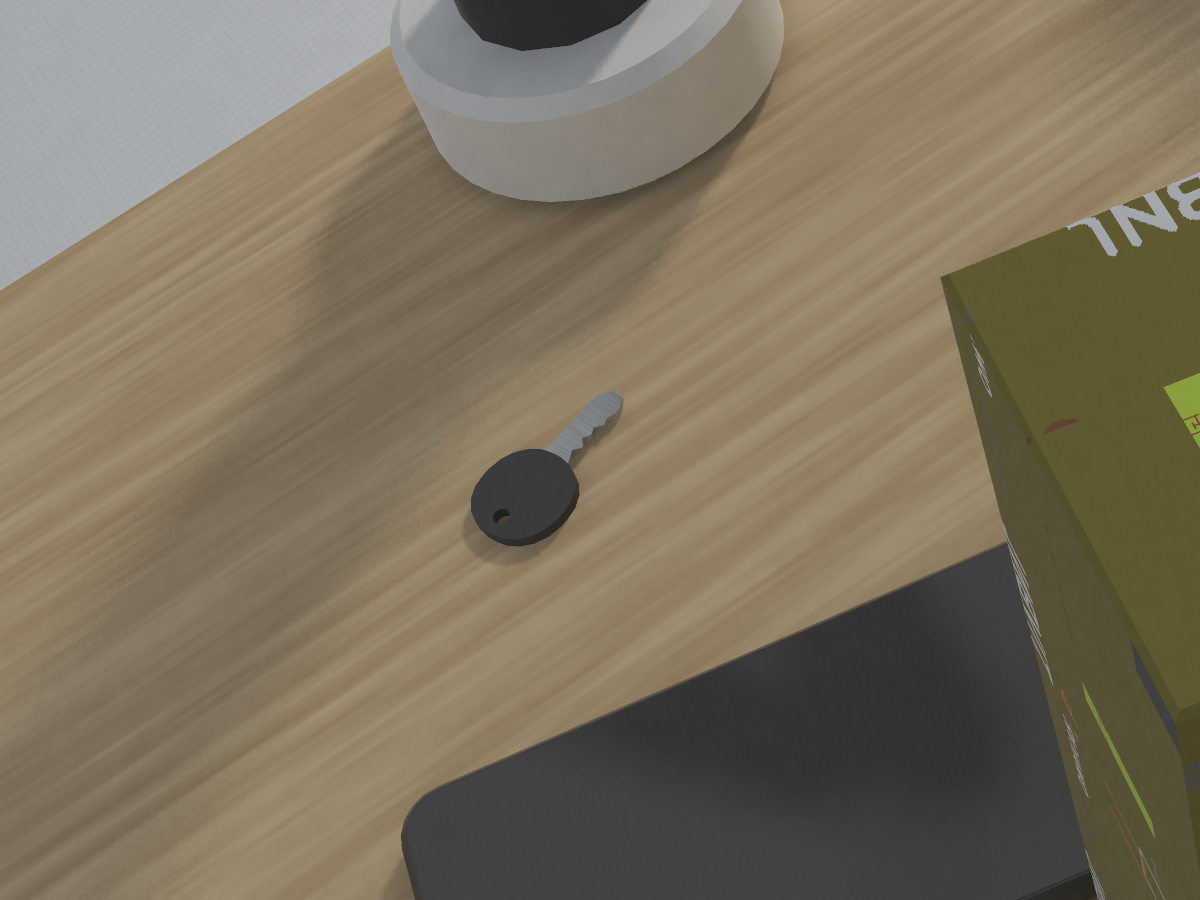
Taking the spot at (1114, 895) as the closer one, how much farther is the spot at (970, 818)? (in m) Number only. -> 0.054
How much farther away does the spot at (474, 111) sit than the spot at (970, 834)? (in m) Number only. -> 0.119
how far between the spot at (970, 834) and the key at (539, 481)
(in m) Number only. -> 0.131
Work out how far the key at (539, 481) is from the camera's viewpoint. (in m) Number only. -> 0.450
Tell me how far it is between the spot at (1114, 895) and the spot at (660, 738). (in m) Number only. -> 0.107
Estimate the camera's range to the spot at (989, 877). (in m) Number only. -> 0.359
